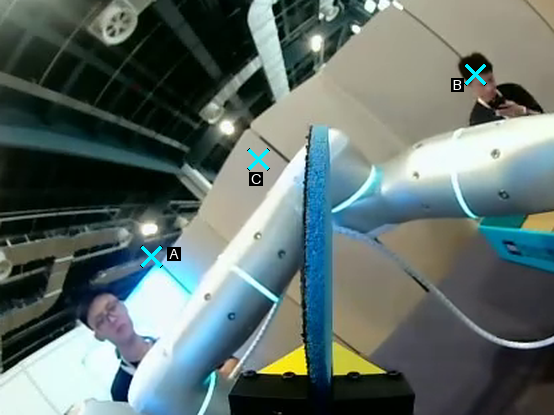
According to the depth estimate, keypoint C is 5.7 ft from the camera.
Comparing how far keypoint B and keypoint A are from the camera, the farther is keypoint A.
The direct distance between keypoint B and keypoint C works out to 4.6 ft.
